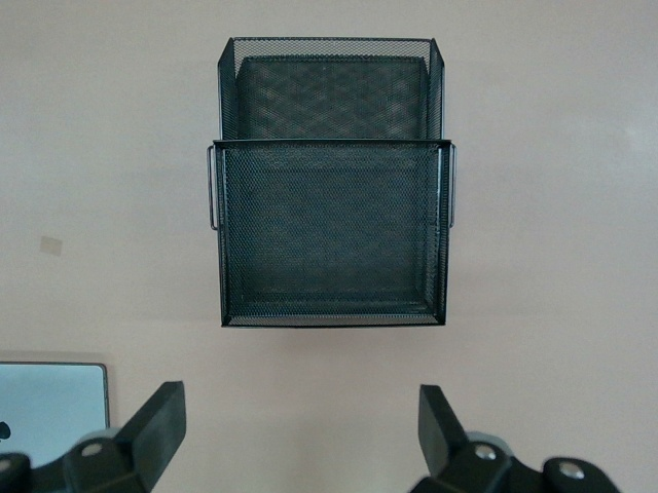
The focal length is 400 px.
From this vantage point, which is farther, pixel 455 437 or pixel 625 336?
pixel 625 336

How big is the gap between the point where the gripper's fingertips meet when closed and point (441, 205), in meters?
0.329

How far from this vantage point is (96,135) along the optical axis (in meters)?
0.552

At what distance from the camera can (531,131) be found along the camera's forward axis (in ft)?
1.840

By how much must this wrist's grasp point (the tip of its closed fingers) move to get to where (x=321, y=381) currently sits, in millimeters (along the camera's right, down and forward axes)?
(-5, 142, 437)

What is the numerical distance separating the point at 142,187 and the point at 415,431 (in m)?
0.547

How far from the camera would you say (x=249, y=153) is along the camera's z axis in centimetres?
43.9

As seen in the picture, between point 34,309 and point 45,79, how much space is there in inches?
12.95

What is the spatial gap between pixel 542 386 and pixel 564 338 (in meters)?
0.083

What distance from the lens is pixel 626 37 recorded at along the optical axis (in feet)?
1.790

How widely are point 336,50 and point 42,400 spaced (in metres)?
0.667

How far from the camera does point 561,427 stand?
24.28 inches

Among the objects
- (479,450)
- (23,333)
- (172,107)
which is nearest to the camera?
(479,450)

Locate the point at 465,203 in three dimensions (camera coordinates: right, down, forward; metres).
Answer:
(0.193, -0.064, 0.573)

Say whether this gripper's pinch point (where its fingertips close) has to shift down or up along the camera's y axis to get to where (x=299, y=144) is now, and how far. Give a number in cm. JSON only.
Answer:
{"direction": "up", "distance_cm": 17.1}

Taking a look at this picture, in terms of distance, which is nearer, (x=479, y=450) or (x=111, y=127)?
(x=479, y=450)

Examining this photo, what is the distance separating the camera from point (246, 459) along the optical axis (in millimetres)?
615

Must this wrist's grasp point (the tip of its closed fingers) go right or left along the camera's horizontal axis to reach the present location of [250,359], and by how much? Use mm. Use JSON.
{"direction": "left", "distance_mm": 111}

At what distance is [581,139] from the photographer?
56.3 centimetres

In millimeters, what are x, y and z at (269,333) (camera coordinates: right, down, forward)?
(-92, 127, 591)

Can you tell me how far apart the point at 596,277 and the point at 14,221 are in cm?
85.5

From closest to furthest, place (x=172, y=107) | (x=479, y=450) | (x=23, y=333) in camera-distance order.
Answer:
(x=479, y=450) → (x=172, y=107) → (x=23, y=333)

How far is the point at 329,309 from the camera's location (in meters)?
0.474

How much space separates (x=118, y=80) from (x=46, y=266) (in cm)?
28.7

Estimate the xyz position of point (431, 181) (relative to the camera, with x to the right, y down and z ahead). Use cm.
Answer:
(12.0, -8.1, 48.0)

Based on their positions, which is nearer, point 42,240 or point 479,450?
point 479,450

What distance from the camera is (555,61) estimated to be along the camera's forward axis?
1.800 ft
